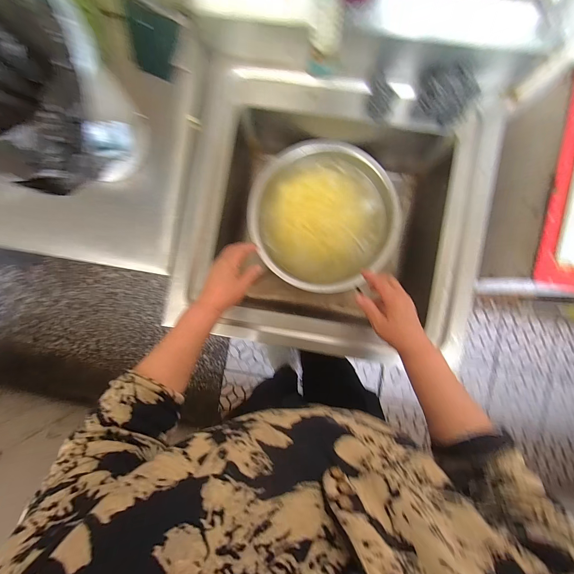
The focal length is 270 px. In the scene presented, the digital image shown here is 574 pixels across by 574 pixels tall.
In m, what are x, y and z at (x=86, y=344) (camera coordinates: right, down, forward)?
(-1.018, 0.290, 1.386)

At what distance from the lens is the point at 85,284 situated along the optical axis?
1.401 m

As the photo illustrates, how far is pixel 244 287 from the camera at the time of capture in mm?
459

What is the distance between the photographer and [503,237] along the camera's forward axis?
601 mm

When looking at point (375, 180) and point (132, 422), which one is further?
point (375, 180)

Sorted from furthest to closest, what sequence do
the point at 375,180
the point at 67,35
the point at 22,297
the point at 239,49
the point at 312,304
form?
the point at 22,297 > the point at 312,304 > the point at 375,180 > the point at 239,49 > the point at 67,35

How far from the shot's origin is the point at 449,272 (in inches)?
21.13

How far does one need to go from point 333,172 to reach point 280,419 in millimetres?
586

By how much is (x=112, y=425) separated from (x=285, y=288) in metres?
0.520

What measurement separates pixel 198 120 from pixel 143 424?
1.832ft

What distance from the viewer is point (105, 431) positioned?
0.303 m

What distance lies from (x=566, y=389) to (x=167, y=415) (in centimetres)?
173.2

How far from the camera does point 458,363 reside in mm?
535

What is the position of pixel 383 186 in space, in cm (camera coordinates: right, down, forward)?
(23.1, -24.2, 65.4)

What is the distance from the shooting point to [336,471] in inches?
9.01

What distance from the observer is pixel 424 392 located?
37.9 cm

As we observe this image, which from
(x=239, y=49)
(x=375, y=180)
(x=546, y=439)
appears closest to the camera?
(x=239, y=49)

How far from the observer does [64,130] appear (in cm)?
37.4

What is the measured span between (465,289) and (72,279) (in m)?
1.698

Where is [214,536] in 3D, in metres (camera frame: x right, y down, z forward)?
(-0.049, 0.170, 0.186)

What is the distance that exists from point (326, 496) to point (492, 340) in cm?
142.3

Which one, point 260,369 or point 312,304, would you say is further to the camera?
point 260,369
